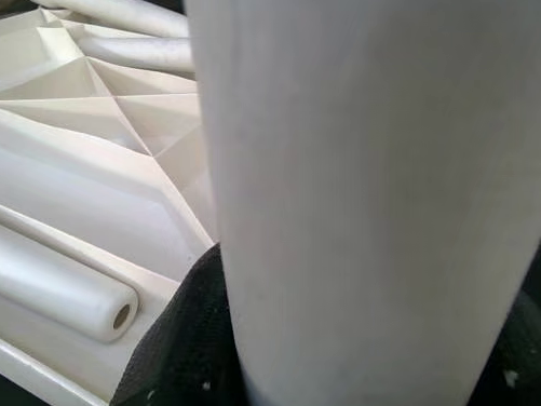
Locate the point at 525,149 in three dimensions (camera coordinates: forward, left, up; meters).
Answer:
(0.049, -0.030, 0.006)

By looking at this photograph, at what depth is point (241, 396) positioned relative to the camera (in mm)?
65

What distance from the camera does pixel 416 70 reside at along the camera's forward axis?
0.149 feet

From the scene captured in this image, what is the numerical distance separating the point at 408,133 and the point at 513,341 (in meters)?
0.032

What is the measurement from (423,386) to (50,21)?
383mm

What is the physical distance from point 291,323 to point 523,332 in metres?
0.032

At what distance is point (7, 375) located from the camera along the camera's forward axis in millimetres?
173

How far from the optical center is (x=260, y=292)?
5.5 centimetres

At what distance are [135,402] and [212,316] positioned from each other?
0.014 metres

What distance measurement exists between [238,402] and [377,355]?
0.023 m

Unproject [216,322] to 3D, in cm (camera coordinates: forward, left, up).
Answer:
(6.3, 0.8, -1.7)

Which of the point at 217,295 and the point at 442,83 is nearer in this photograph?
the point at 442,83

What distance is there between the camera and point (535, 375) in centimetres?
5.4

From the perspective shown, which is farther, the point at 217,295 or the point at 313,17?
the point at 217,295

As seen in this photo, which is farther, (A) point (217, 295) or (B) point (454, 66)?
(A) point (217, 295)

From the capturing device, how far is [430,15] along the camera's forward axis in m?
0.043

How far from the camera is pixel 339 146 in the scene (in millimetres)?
50

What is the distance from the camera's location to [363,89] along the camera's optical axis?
47 mm

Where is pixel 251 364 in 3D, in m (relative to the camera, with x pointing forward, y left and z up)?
(0.061, 0.003, -0.022)

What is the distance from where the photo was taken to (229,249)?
57 millimetres
